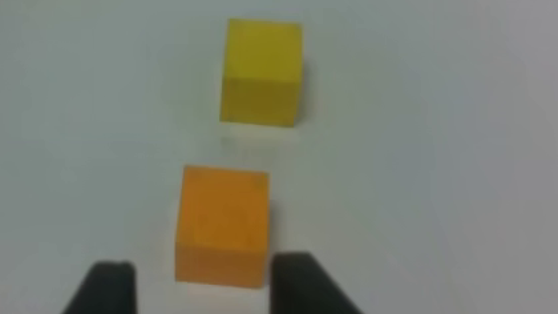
Question: What lateral offset do the fingertips have to make up to be aligned with the orange cube seen at (221, 224)?
Answer: Right by 2.7 centimeters

Question: What lateral offset do the fingertips have to make up to be aligned with the yellow cube seen at (261, 71)?
Answer: Right by 5.3 centimeters

Question: how much further does the gripper need to advance to be level with the orange cube seen at (221, 224)
Answer: About 21.2 centimeters

Question: How far is the yellow cube seen at (261, 71) in front of your fingers, counting only the gripper's forward direction?
Answer: About 28.5 centimeters

